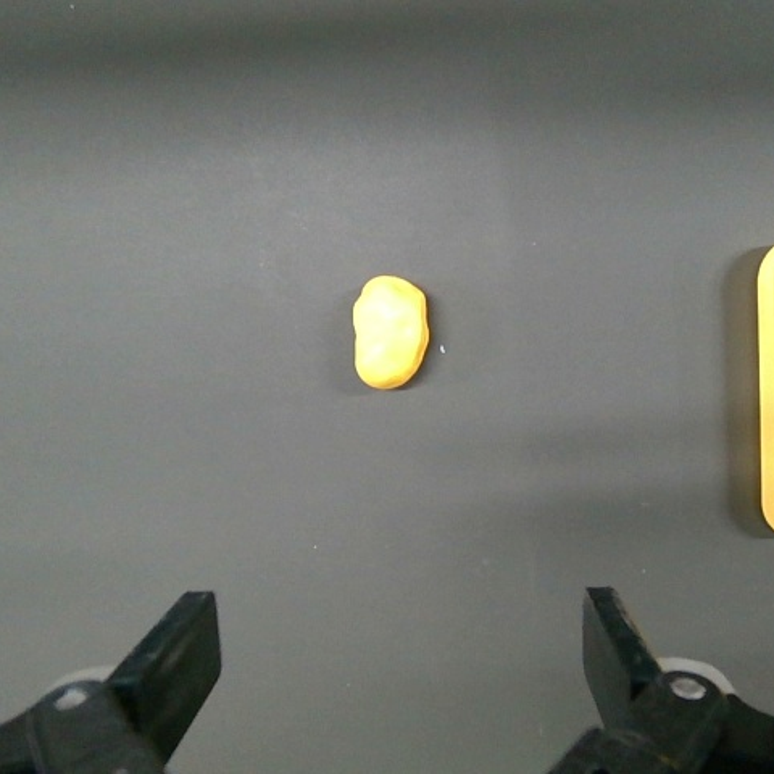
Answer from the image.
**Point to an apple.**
no apple in view

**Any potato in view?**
yes

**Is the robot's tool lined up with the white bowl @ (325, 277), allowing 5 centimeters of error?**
not in frame

